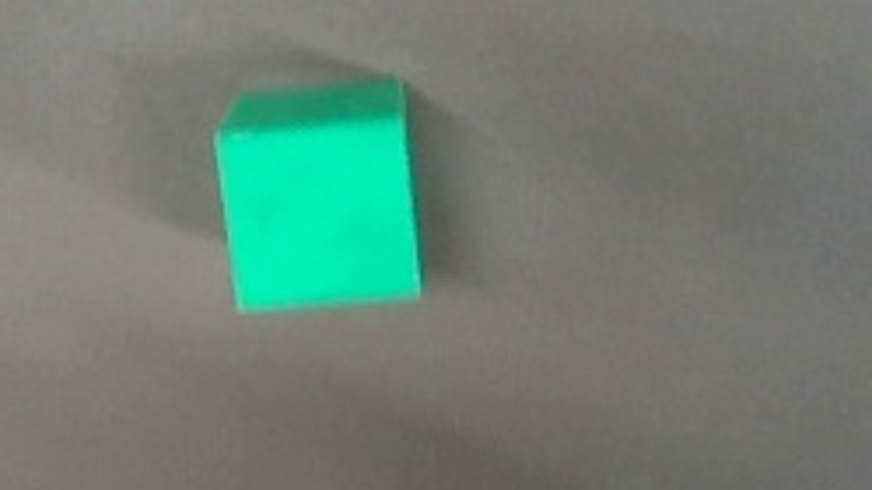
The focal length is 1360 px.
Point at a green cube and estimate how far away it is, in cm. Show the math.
Pixel: (316, 208)
Endpoints: (223, 204), (414, 187)
Apparent span = √((414 − 223)² + (204 − 187)²) = 192 px
Real span ≈ 3.5 cm
Depth = focal length × real span / apparent span = 1360 × 3.5 / 192 = 24.8 cm
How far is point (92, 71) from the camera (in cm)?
27.9
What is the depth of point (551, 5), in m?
0.267
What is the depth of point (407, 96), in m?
0.275
